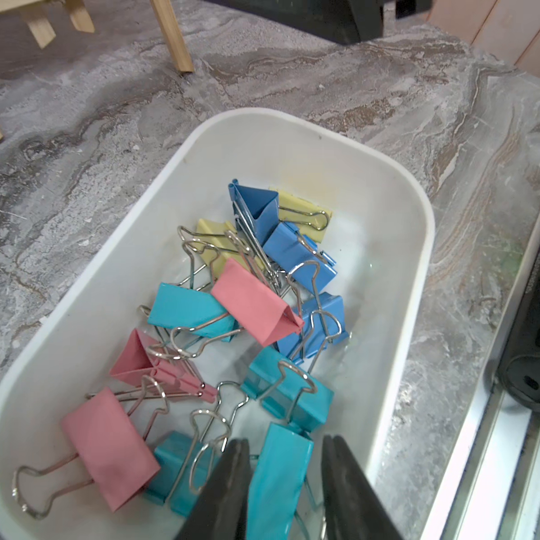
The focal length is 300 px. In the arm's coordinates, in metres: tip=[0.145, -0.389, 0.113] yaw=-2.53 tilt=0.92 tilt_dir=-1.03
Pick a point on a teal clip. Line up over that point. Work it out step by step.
Teal clip: pixel (276, 472)
Where the gripper would land: (275, 441)
Gap right in the picture ~ 0.000 m
Gap up in the picture ~ -0.012 m
Picture right, in the arm's axes = (cos(yaw), sin(yaw)) = (cos(-2.53), sin(-2.53)) = (-0.819, -0.574)
Picture up, in the arm's axes = (-sin(yaw), cos(yaw)) = (0.574, -0.819)
Move = gap right * picture right + gap up * picture up = 0.000 * (-0.819, -0.574) + (-0.012) * (0.574, -0.819) = (-0.007, 0.010) m
New position = tip + move = (0.145, -0.389) + (-0.007, 0.010) = (0.138, -0.379) m
Distance to move = sqrt((-0.007)**2 + 0.010**2) = 0.012 m
Lined up already (within 0.02 m)? 0.012 < 0.02, so yes
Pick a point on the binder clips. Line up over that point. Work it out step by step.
Binder clips: pixel (256, 304)
Where the gripper would land: (275, 441)
Gap right in the picture ~ -0.011 m
Gap up in the picture ~ 0.063 m
Picture right, in the arm's axes = (cos(yaw), sin(yaw)) = (cos(-2.53), sin(-2.53)) = (-0.819, -0.574)
Picture up, in the arm's axes = (-sin(yaw), cos(yaw)) = (0.574, -0.819)
Move = gap right * picture right + gap up * picture up = -0.011 * (-0.819, -0.574) + 0.063 * (0.574, -0.819) = (0.045, -0.045) m
New position = tip + move = (0.145, -0.389) + (0.045, -0.045) = (0.190, -0.434) m
Distance to move = sqrt(0.045**2 + (-0.045)**2) = 0.064 m
Lined up already (within 0.02 m)? 0.064 >= 0.02, so no
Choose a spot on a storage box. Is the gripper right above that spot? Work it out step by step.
Storage box: pixel (282, 126)
Where the gripper would land: (275, 441)
Gap right in the picture ~ 0.002 m
Gap up in the picture ~ 0.184 m
Picture right, in the arm's axes = (cos(yaw), sin(yaw)) = (cos(-2.53), sin(-2.53)) = (-0.819, -0.574)
Picture up, in the arm's axes = (-sin(yaw), cos(yaw)) = (0.574, -0.819)
Move = gap right * picture right + gap up * picture up = 0.002 * (-0.819, -0.574) + 0.184 * (0.574, -0.819) = (0.104, -0.152) m
New position = tip + move = (0.145, -0.389) + (0.104, -0.152) = (0.249, -0.541) m
Distance to move = sqrt(0.104**2 + (-0.152)**2) = 0.184 m
Lined up (within 0.02 m)? 0.184 >= 0.02, so no
